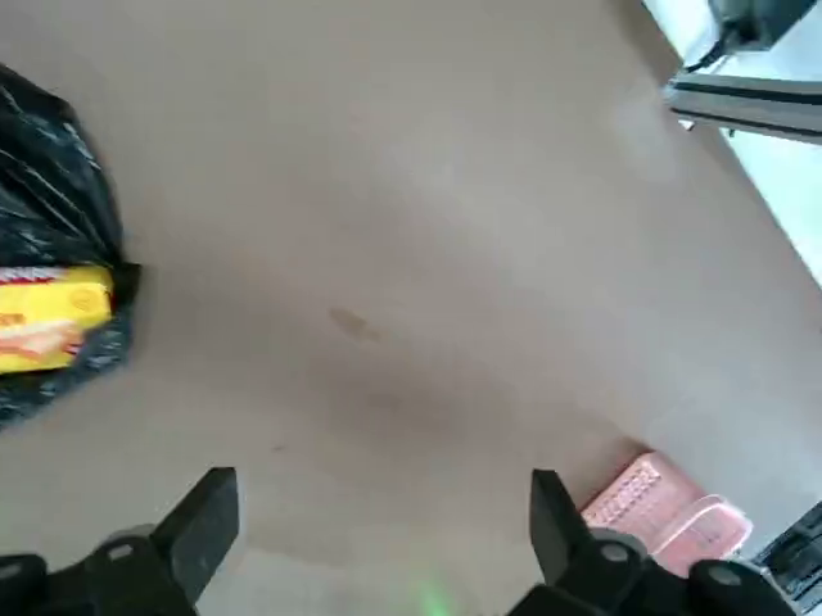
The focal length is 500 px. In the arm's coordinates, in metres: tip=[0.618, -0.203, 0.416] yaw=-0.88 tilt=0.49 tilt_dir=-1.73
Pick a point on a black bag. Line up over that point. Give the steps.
Black bag: at (58, 212)
Where the gripper would land: (276, 185)
Offset right in the picture: about -0.189 m
Offset up in the picture: about -0.002 m
Picture right, in the arm's axes = (cos(yaw), sin(yaw)) = (cos(-0.88), sin(-0.88)) = (0.637, -0.771)
Picture up, in the arm's axes = (-sin(yaw), cos(yaw)) = (0.771, 0.637)
Move = offset right * picture right + offset up * picture up = -0.189 * (0.637, -0.771) + (-0.002) * (0.771, 0.637) = (-0.122, 0.144) m
New position = tip + move = (0.618, -0.203) + (-0.122, 0.144) = (0.496, -0.059) m
Length of the move = sqrt((-0.122)^2 + 0.144^2) = 0.189 m
Already lined up (within 0.02 m)? 0.189 >= 0.02, so no
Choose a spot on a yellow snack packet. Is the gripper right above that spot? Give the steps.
Yellow snack packet: at (49, 304)
Where the gripper would land: (276, 185)
Offset right in the picture: about -0.220 m
Offset up in the picture: about -0.084 m
Picture right, in the arm's axes = (cos(yaw), sin(yaw)) = (cos(-0.88), sin(-0.88)) = (0.637, -0.771)
Picture up, in the arm's axes = (-sin(yaw), cos(yaw)) = (0.771, 0.637)
Move = offset right * picture right + offset up * picture up = -0.220 * (0.637, -0.771) + (-0.084) * (0.771, 0.637) = (-0.205, 0.116) m
New position = tip + move = (0.618, -0.203) + (-0.205, 0.116) = (0.413, -0.087) m
Length of the move = sqrt((-0.205)^2 + 0.116^2) = 0.236 m
Lined up (within 0.02 m)? 0.236 >= 0.02, so no
